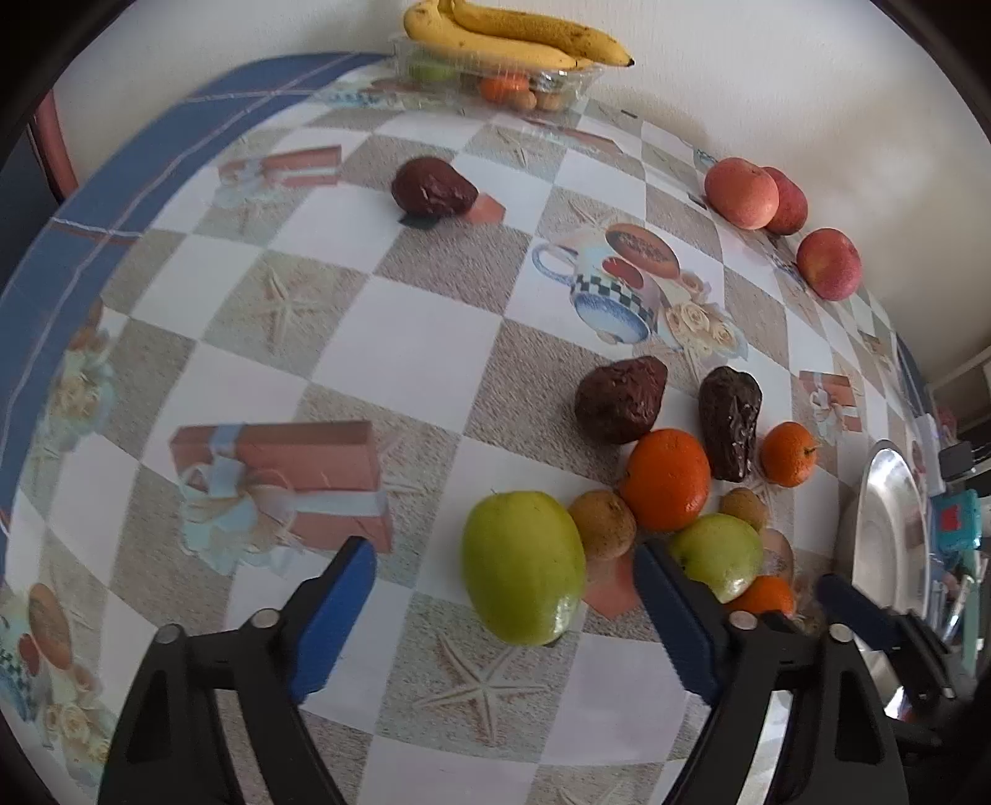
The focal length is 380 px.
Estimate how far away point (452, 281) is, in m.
0.17
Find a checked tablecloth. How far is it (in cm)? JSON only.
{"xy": [403, 347], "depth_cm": 15.2}
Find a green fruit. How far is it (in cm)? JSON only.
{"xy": [524, 567], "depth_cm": 10.0}
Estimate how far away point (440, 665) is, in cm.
11.7
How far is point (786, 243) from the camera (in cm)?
29.8
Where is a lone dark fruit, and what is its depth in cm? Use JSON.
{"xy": [434, 189], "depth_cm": 15.6}
